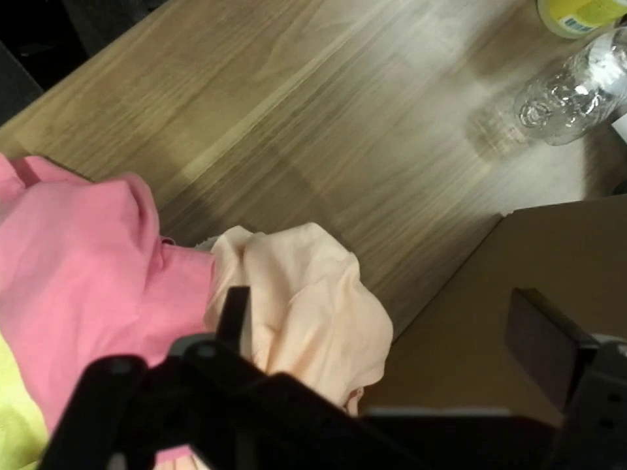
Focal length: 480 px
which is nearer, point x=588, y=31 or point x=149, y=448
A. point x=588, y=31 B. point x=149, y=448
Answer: B
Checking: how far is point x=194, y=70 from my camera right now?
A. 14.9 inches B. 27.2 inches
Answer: A
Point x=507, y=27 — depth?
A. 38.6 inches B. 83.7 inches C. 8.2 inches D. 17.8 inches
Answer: D
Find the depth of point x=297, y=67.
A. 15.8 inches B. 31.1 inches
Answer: A
